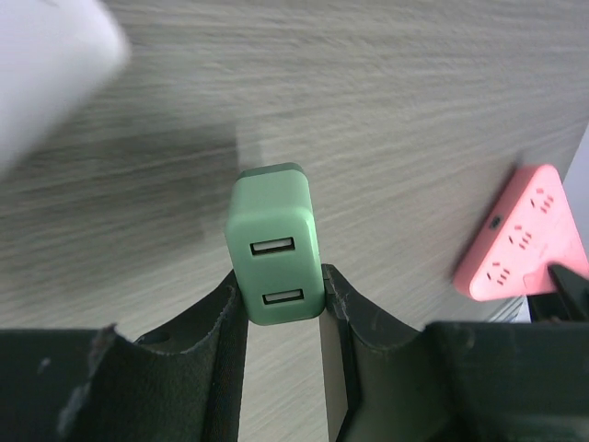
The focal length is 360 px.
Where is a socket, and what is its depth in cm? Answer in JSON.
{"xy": [528, 234], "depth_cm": 35.6}
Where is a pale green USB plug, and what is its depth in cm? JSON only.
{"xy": [271, 235], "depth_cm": 10.3}
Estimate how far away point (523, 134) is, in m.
0.354
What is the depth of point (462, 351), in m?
0.034
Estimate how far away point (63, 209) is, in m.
0.118
